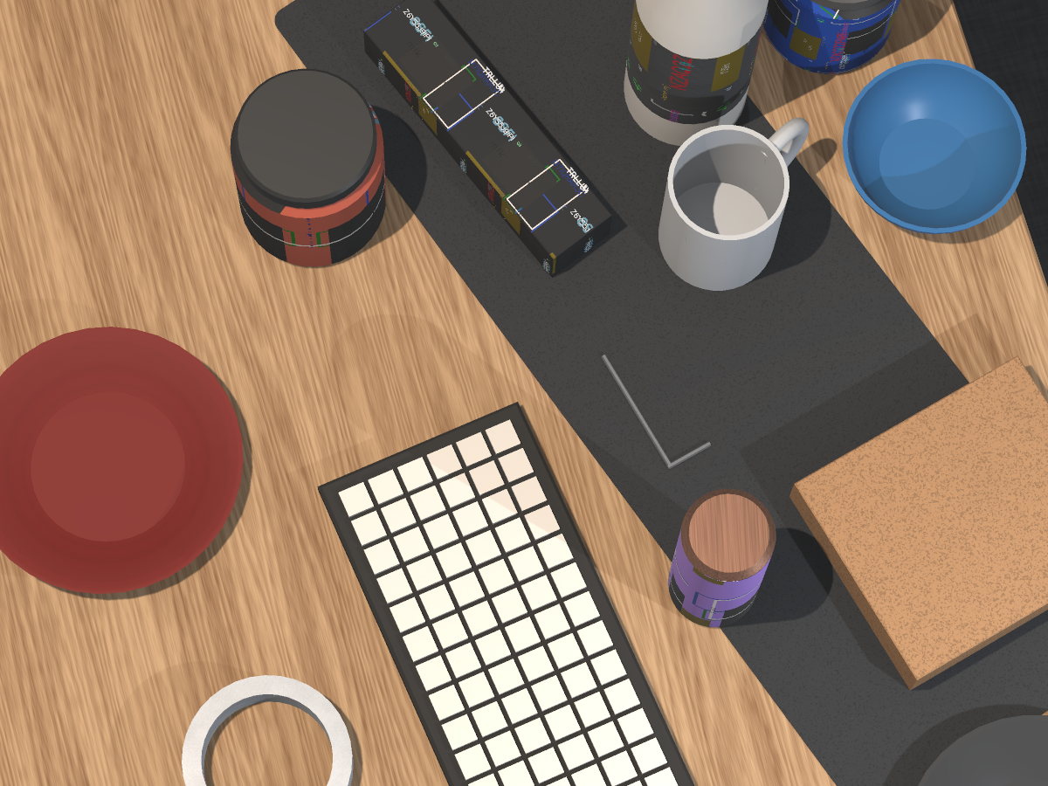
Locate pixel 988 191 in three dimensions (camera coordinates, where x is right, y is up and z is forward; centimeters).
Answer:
(28.2, 12.2, 215.7)

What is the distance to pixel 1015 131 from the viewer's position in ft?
7.046

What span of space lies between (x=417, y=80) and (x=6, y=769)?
1.569 feet

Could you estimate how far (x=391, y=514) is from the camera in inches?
82.41

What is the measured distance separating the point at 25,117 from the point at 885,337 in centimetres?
54.2

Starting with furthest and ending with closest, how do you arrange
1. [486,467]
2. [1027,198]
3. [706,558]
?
1. [1027,198]
2. [486,467]
3. [706,558]

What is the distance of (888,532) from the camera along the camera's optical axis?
2078 mm

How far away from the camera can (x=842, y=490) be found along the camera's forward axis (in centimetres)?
208.4

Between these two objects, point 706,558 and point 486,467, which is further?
point 486,467

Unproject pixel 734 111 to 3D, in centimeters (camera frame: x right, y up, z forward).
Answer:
(12.7, 17.1, 214.9)

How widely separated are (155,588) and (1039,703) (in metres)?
0.526

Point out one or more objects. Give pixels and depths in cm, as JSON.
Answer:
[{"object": "mug", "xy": [727, 203], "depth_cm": 216.1}, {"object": "jar", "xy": [309, 167], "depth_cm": 204.2}]

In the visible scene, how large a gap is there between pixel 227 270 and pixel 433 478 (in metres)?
0.184

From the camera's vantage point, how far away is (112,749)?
2070 millimetres

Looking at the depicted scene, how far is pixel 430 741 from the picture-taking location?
2062 mm

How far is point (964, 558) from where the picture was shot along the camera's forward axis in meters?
2.075

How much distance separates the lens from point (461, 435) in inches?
83.08

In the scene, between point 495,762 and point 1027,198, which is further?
point 1027,198
